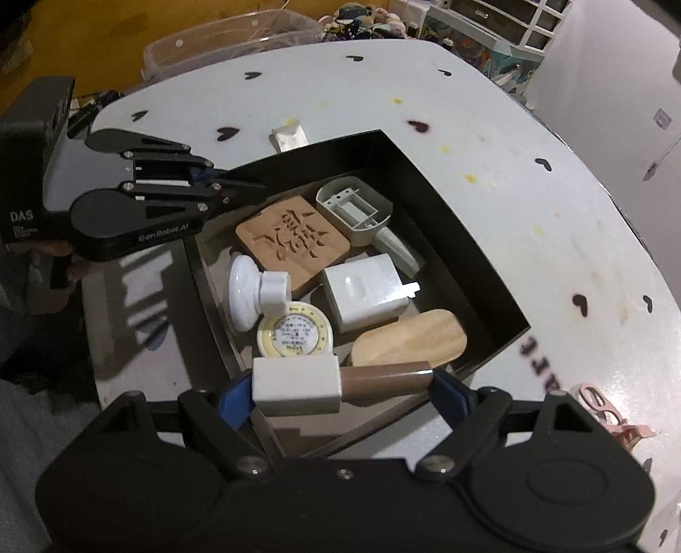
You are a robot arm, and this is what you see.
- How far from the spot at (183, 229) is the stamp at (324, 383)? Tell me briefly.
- Somewhere around 12.6 cm.
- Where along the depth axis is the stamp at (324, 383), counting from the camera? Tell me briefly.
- Close to 11.7 cm.
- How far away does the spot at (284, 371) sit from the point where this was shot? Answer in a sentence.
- I'd say 11.8 cm.
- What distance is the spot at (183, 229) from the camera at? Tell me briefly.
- About 16.9 cm.
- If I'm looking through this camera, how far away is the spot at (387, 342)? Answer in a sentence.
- It's 21.2 cm away.
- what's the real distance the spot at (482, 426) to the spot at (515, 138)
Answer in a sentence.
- That's roughly 47.1 cm.
